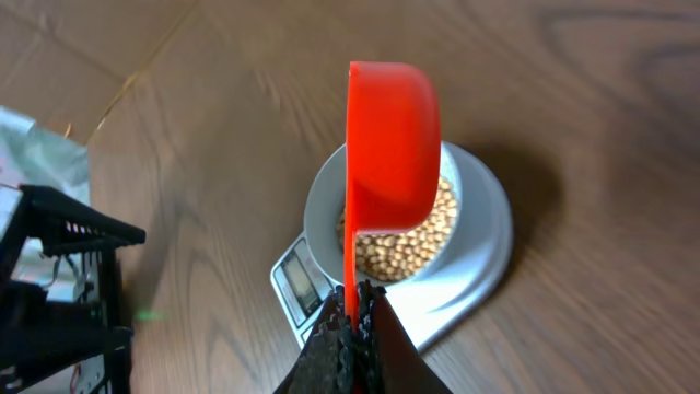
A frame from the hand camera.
is the spot at pixel (92, 220) further away than 66 cm from cam
Answer in JSON.
Answer:
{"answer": false}
what depth is the spot at pixel (19, 151) at
In centimetres, please. Answer in JSON.
Answer:
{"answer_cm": 82.5}
How far from the camera would you say the spot at pixel (592, 240) is? In centimetres, please. Answer in JSON.
Answer:
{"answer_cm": 23.9}
What distance is the spot at pixel (496, 334) from the camera at? In centimetres, please. Answer in JSON.
Answer:
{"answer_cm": 25.0}
Next: depth of the spot at pixel (142, 223) minus depth of the spot at pixel (518, 109). In centimetres, please. Answer in JSON.
Answer:
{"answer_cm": 28.0}
What's the camera depth reading for the spot at pixel (548, 270)? In centimetres, please. Answer in JSON.
Answer:
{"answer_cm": 24.7}
What is the Euclidean distance between the spot at pixel (518, 109) and the spot at pixel (496, 334)? In centimetres, please. Answer in JSON.
Answer:
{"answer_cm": 18.1}
